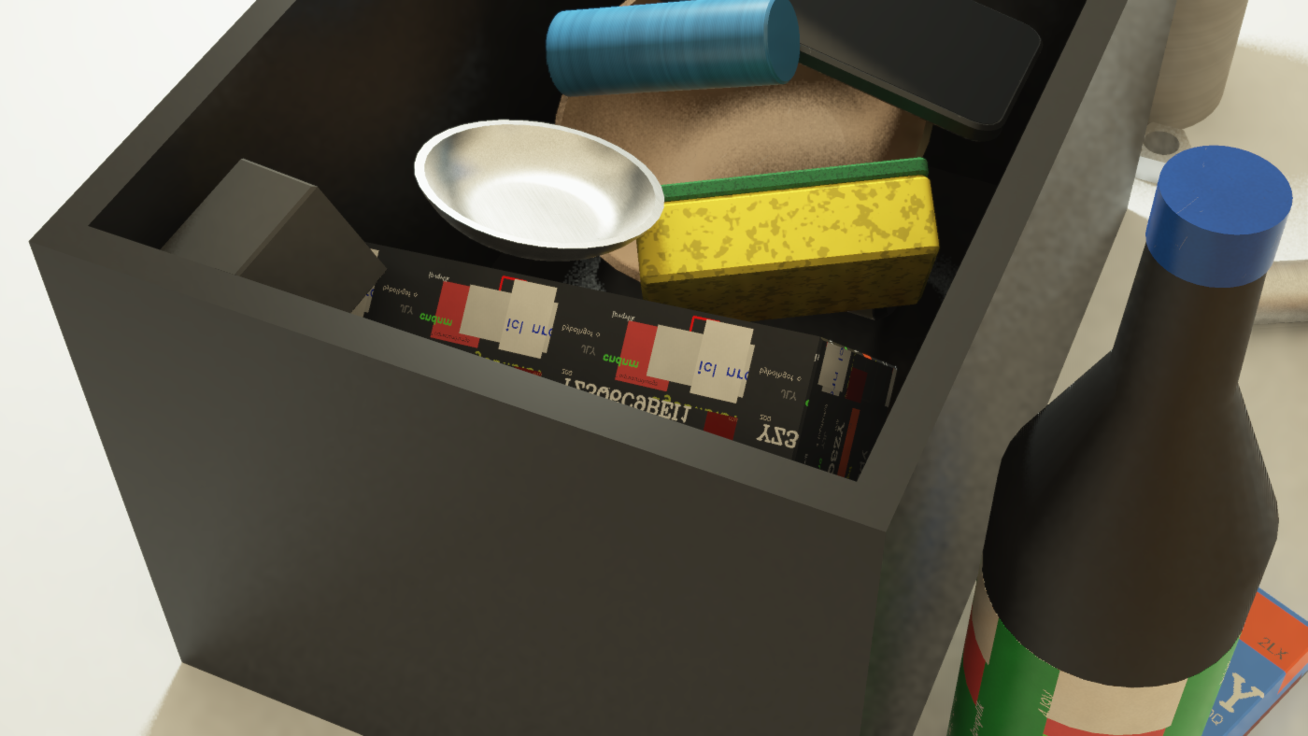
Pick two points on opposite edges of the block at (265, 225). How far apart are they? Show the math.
Actual span ~ 5.9 cm
Endpoints: (201, 204), (384, 265)
Span in pixels = sqrt((384 - 201)**2 + (265 - 204)**2) = 193 px
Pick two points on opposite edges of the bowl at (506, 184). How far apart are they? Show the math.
Actual span ~ 8.2 cm
Endpoints: (415, 168), (660, 213)
Span in pixels = sqrt((660 - 415)**2 + (213 - 168)**2) = 249 px
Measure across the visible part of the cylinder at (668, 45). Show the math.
Actual span ~ 9.4 cm
Endpoints: (545, 53), (799, 38)
Span in pixels = sqrt((799 - 545)**2 + (53 - 38)**2) = 254 px
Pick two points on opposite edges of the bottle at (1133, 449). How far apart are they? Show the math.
Actual span ~ 6.5 cm
Endpoints: (1022, 427), (1267, 477)
Span in pixels = sqrt((1267 - 1022)**2 + (477 - 427)**2) = 250 px
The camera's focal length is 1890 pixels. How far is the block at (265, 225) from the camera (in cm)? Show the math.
Distance = focal length * actual span / span in pixels = 1890 * 5.9 / 193 = 57.8 cm
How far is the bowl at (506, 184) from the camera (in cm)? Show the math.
Distance = focal length * actual span / span in pixels = 1890 * 8.2 / 249 = 62.2 cm
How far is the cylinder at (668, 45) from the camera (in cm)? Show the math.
Distance = focal length * actual span / span in pixels = 1890 * 9.4 / 254 = 69.9 cm
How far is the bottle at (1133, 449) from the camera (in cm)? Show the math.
Distance = focal length * actual span / span in pixels = 1890 * 6.5 / 250 = 49.1 cm
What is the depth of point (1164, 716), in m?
0.534
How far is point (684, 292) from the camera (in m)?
0.655
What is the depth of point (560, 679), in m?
0.593
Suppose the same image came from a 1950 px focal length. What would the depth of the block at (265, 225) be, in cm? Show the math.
Distance = focal length * actual span / span in pixels = 1950 * 5.9 / 193 = 59.6 cm
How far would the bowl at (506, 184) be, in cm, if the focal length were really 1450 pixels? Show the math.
Distance = focal length * actual span / span in pixels = 1450 * 8.2 / 249 = 47.8 cm
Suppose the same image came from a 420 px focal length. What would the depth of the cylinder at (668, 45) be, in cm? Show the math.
Distance = focal length * actual span / span in pixels = 420 * 9.4 / 254 = 15.5 cm
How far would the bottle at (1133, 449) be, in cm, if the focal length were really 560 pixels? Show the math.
Distance = focal length * actual span / span in pixels = 560 * 6.5 / 250 = 14.6 cm
